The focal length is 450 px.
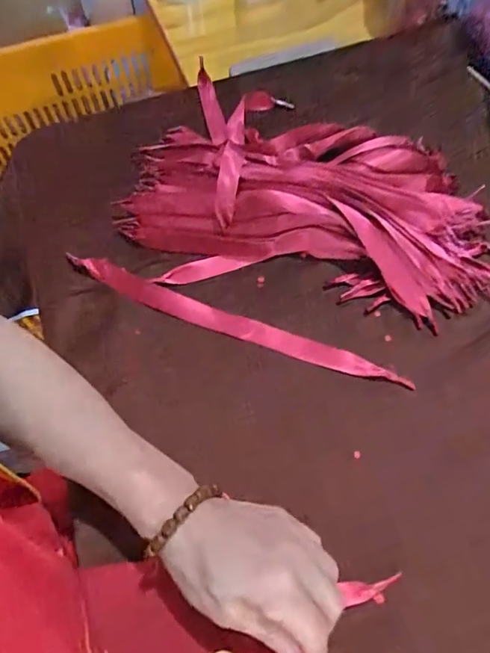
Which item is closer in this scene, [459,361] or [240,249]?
[459,361]

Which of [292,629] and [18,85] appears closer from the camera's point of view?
[292,629]

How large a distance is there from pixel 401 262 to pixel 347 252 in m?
0.047

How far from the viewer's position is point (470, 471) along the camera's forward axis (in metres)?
0.352

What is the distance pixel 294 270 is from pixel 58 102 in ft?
2.556

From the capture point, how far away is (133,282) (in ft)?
1.324

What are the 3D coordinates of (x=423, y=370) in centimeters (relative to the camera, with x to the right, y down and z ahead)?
(14.8, 3.6, 37.6)

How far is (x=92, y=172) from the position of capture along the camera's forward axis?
58.5 centimetres

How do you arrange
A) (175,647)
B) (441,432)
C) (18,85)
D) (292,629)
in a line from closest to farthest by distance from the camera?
(292,629)
(175,647)
(441,432)
(18,85)

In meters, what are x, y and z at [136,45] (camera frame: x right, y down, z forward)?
(-0.197, -0.510, 0.819)

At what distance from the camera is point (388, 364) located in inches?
14.91

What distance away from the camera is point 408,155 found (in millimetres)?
430

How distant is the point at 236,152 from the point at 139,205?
10.4 cm

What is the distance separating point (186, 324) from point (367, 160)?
230mm

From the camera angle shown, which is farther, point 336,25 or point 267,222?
point 336,25

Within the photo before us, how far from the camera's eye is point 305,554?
26.5 cm

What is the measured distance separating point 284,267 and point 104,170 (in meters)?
0.311

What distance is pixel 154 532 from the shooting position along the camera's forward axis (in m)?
0.257

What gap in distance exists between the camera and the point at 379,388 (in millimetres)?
383

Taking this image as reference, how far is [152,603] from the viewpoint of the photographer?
0.289 metres

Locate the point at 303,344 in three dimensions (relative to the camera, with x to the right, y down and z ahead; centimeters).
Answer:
(4.9, 1.5, 37.5)

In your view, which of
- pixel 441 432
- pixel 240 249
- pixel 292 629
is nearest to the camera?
pixel 292 629

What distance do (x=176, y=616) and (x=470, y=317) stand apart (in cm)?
31.5
